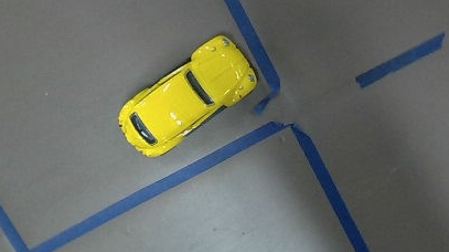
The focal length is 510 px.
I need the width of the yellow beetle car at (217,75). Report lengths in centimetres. 4.1 cm
